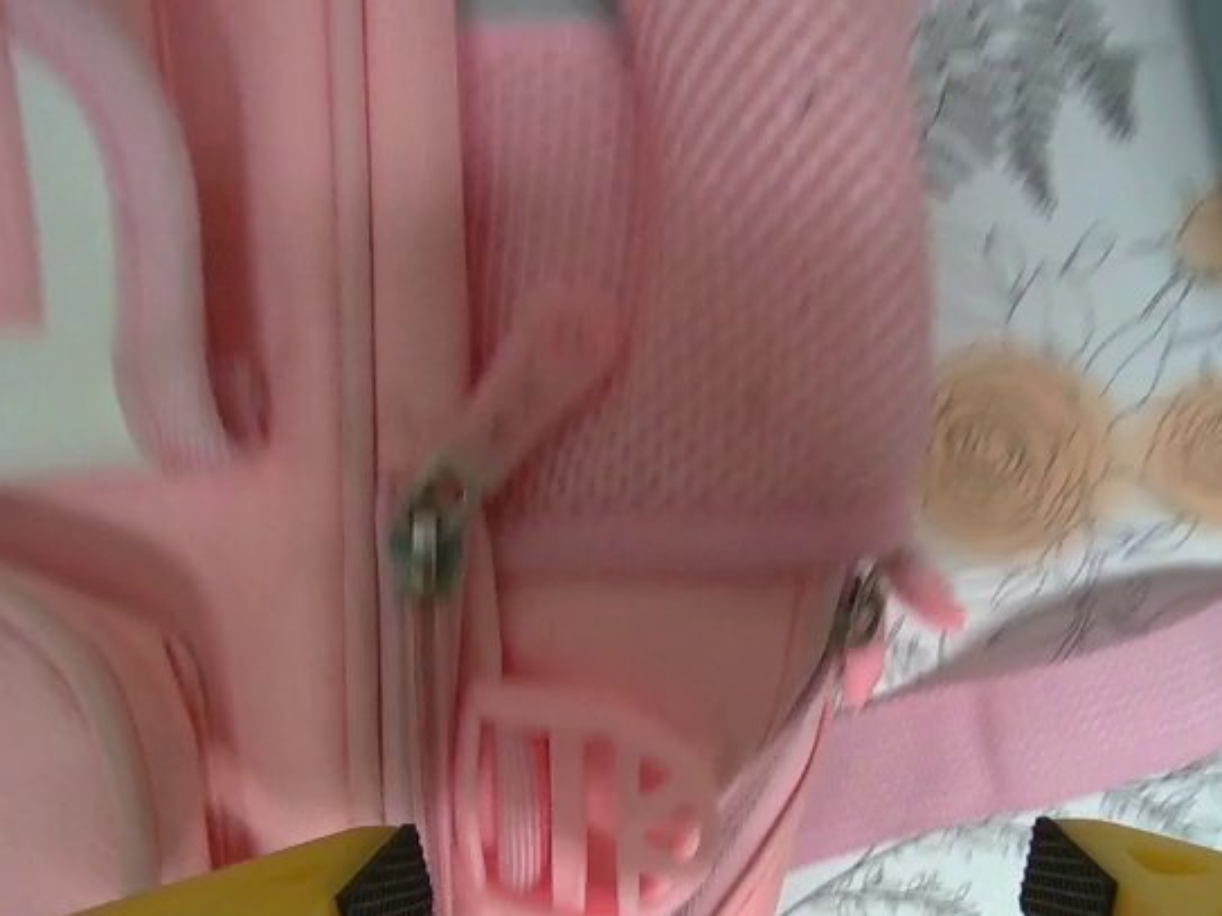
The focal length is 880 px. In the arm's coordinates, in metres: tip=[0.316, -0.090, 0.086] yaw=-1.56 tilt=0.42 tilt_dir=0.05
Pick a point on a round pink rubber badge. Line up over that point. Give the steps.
Round pink rubber badge: pixel (590, 800)
Where the gripper would land: (728, 795)
Offset right in the image ≈ -0.019 m
Offset up in the image ≈ -0.001 m
Image right, in the arm's axes = (cos(yaw), sin(yaw)) = (cos(-1.56), sin(-1.56)) = (0.011, -1.000)
Image up, in the arm's axes = (-sin(yaw), cos(yaw)) = (1.000, 0.011)
Move = offset right · image right + offset up · image up = -0.019 · (0.011, -1.000) + (-0.001) · (1.000, 0.011) = (-0.001, 0.019) m
New position = tip + move = (0.316, -0.090) + (-0.001, 0.019) = (0.315, -0.071) m
Distance to move = √((-0.001)² + 0.019²) = 0.019 m
Lined up to begin with (within 0.02 m)? 0.019 < 0.02, so yes
